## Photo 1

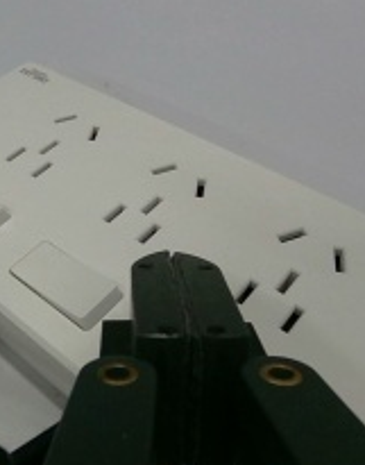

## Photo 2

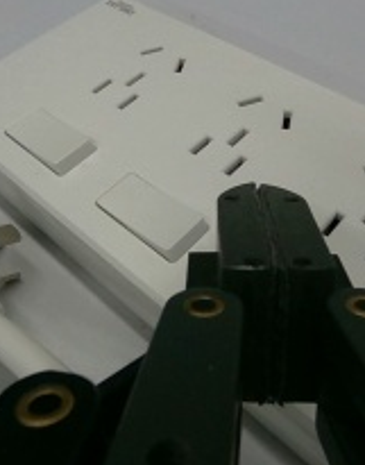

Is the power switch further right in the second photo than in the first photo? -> Yes.
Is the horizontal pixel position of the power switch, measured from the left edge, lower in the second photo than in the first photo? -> No.
